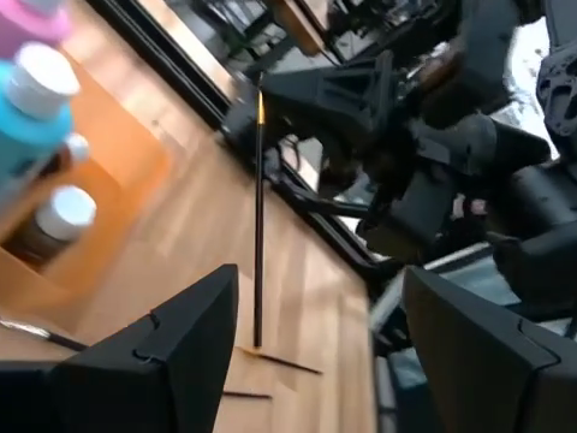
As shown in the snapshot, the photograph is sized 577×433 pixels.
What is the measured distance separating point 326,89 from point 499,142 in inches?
4.83

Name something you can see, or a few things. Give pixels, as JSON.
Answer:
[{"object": "held paintbrush", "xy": [257, 229]}]

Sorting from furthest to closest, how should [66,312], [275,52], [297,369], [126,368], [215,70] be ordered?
[275,52], [215,70], [297,369], [66,312], [126,368]

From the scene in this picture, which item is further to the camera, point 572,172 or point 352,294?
point 352,294

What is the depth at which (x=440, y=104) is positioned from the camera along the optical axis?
0.196 m

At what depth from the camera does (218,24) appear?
2.397 meters

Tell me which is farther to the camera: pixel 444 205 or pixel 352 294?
pixel 352 294

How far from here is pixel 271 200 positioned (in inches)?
24.96

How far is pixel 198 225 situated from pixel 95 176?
0.130 meters

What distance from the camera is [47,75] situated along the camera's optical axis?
182 mm

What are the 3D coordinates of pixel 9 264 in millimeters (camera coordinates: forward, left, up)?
(228, 167, -28)

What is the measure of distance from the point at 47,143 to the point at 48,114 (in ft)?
0.051

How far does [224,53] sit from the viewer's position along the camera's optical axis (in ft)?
7.902

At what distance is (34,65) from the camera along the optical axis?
0.178 meters

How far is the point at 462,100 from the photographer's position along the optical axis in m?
0.189

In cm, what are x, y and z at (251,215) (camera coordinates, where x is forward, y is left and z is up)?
(57.0, 5.4, 0.1)

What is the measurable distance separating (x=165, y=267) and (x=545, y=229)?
0.329 m

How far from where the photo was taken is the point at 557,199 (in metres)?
0.226
